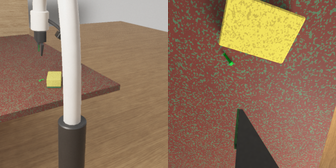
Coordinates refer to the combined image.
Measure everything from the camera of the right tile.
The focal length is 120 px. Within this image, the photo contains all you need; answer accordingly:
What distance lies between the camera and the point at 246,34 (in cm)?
14.3

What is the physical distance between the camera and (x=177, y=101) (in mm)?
248

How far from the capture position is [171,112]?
26.6 cm

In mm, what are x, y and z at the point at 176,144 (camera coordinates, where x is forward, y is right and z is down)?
(341, -235, 190)

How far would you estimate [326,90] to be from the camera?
0.816 feet

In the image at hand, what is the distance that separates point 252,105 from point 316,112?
15.0 cm

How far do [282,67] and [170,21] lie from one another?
0.640 ft

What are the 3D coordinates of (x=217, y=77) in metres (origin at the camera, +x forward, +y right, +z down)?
(0.219, -0.067, -0.012)

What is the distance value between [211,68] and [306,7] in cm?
17.1

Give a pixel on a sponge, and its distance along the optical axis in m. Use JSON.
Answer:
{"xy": [259, 28], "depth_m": 0.140}

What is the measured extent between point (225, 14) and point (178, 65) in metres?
0.134

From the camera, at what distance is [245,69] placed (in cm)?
21.3

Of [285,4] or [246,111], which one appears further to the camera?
[246,111]

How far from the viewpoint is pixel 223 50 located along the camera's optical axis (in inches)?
7.55

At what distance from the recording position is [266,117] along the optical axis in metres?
0.287

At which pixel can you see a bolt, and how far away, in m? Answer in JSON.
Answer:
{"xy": [228, 59], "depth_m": 0.194}

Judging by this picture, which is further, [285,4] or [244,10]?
[285,4]

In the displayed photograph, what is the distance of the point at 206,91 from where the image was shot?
23.6cm
